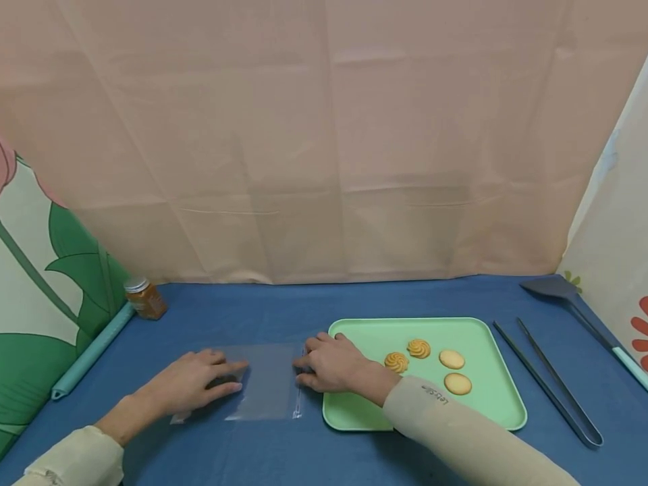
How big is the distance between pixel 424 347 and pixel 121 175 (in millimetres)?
646

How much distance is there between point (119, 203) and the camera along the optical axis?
0.646m

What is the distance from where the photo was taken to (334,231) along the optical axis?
651 mm

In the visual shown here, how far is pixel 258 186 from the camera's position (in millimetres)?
589

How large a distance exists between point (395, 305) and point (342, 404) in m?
0.258

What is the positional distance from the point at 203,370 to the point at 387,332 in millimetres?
326

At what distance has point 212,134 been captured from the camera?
0.528m

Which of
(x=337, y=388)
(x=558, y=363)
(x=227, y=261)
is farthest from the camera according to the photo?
(x=227, y=261)

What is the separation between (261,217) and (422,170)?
321 millimetres

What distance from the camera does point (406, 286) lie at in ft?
2.459

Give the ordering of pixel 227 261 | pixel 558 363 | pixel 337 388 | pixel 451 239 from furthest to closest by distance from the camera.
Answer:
pixel 227 261 > pixel 451 239 > pixel 558 363 > pixel 337 388

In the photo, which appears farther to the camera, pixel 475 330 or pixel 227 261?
pixel 227 261

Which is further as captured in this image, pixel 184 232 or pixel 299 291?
pixel 299 291

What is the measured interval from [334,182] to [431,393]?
39.2 cm

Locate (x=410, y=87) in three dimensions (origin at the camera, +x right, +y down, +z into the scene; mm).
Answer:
(128, -255, 466)

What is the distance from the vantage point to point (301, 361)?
532mm

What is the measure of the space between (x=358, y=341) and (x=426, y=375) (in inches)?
5.21

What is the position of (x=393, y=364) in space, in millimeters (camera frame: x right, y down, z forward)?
(122, 234, 551)

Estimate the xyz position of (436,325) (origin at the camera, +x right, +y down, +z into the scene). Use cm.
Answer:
(22.4, 18.1, 61.9)

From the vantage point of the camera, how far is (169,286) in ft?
2.632

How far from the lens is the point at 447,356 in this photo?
563mm

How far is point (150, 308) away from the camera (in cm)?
69.9
